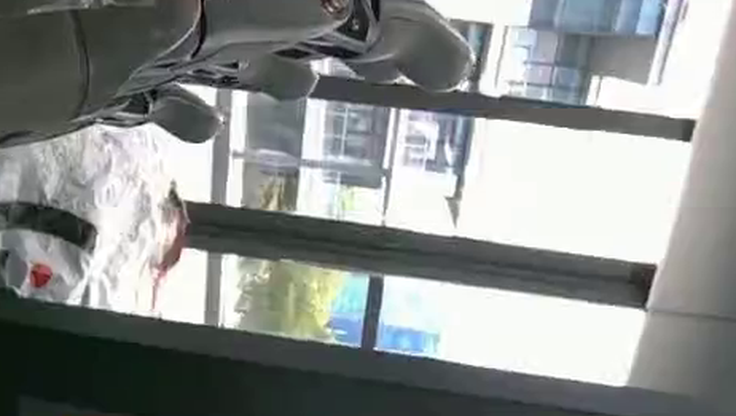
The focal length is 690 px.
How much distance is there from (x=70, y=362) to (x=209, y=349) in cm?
7.1

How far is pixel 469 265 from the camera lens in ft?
4.558

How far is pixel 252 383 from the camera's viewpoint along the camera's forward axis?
31.9 cm

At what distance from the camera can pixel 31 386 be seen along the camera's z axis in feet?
1.064

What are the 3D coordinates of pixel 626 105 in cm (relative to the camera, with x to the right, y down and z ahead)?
(46.3, -18.2, 129.3)

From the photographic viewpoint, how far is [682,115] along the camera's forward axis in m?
1.281

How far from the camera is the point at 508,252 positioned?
1376 mm

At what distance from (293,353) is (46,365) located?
12.4 cm

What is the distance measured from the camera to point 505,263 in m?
1.384

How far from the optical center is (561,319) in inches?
54.92

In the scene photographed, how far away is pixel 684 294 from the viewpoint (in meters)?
1.269

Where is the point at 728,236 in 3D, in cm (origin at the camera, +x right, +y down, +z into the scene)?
(62.2, 5.2, 123.8)

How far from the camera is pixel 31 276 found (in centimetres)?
38.7

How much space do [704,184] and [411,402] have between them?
1.065 m

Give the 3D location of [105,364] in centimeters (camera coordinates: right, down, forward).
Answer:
(-12.9, 7.7, 32.0)
